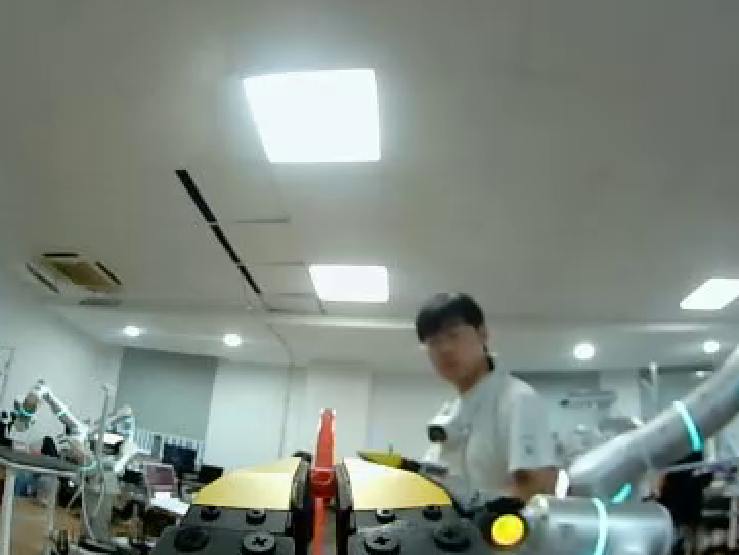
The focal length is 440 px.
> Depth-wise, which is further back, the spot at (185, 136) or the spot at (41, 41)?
the spot at (185, 136)
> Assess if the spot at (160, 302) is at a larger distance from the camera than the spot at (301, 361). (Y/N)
N
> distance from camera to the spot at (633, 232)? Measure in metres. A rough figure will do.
2.8 m
